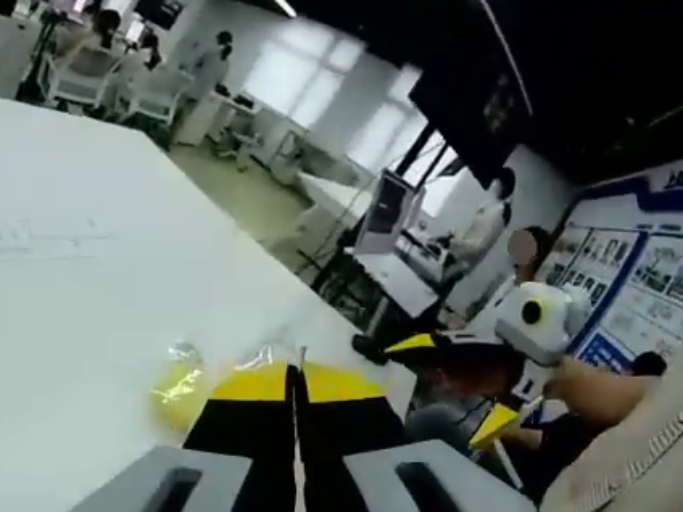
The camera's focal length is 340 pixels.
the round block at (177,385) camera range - 330 millimeters
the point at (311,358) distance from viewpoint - 611 millimeters
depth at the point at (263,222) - 3352 millimeters
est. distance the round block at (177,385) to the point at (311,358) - 309 millimeters
